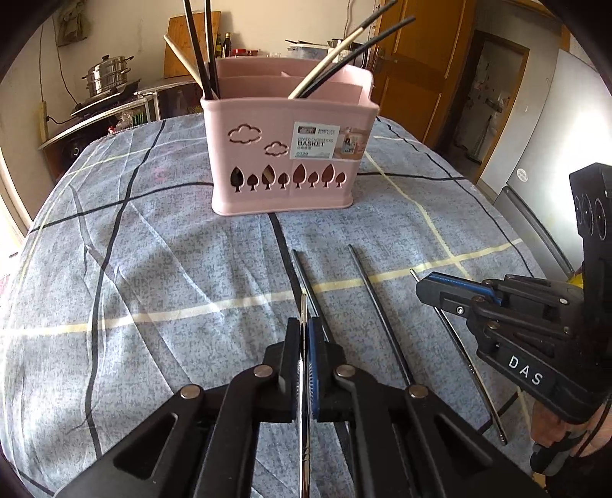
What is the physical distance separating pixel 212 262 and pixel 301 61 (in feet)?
0.735

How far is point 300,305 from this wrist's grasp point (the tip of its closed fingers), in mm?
32

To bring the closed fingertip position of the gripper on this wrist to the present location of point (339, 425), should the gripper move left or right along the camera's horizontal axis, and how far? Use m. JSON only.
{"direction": "right", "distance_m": 0.022}

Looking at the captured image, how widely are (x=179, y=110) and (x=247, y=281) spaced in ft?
4.664

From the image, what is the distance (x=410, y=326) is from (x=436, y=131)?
6.397 feet

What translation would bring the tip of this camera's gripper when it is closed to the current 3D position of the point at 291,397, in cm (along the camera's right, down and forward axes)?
(-0.3, 1.1, -5.9)

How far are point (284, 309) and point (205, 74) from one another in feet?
0.620

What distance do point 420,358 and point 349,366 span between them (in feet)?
0.321

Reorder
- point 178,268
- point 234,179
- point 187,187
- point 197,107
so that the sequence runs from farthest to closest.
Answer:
point 197,107 > point 187,187 > point 234,179 > point 178,268

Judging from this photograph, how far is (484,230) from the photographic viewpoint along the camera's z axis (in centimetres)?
25.5

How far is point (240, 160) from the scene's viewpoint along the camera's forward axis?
0.177m

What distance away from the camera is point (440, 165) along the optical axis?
14.31 inches

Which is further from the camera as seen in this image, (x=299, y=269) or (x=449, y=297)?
(x=299, y=269)

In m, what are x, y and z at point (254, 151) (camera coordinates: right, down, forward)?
(-0.038, -0.091, 0.173)

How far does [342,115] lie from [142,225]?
206 millimetres

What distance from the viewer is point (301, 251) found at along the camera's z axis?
0.629 ft

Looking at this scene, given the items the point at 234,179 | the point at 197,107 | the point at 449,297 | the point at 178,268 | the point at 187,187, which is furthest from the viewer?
the point at 197,107

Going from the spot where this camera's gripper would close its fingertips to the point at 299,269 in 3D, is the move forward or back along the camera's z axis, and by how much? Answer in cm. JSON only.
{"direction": "forward", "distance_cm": 4.9}

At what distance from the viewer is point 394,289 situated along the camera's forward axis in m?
0.181

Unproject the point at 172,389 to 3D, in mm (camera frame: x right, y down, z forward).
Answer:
(-79, 76, 113)

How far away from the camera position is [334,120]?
0.163 meters

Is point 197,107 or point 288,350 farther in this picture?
point 197,107

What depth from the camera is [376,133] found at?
41.8 centimetres

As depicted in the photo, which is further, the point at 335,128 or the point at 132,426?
the point at 335,128

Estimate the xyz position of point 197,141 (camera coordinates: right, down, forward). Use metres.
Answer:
(-0.161, -0.188, 0.303)

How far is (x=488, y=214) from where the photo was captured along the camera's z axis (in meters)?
0.287

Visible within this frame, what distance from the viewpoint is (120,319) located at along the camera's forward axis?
13.1 cm
